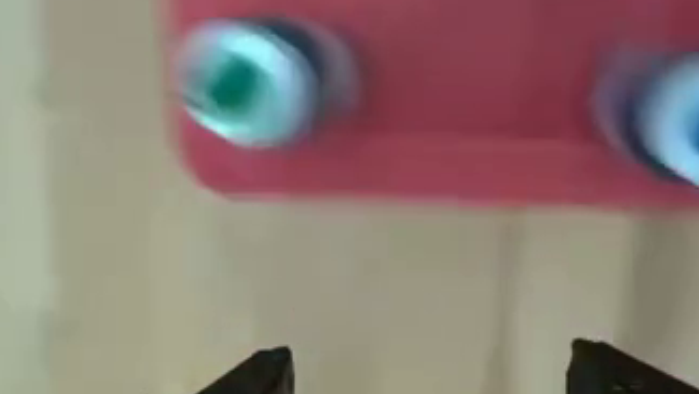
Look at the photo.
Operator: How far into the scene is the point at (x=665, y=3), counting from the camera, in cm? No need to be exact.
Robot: Roughly 24 centimetres
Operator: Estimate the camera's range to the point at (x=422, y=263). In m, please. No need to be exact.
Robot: Roughly 0.28 metres
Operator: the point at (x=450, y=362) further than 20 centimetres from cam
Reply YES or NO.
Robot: YES
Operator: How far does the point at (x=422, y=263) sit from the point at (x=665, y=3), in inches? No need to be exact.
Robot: Roughly 5 inches
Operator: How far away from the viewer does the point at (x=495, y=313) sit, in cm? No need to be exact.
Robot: Roughly 28 centimetres
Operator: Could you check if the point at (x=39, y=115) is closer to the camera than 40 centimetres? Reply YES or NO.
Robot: YES
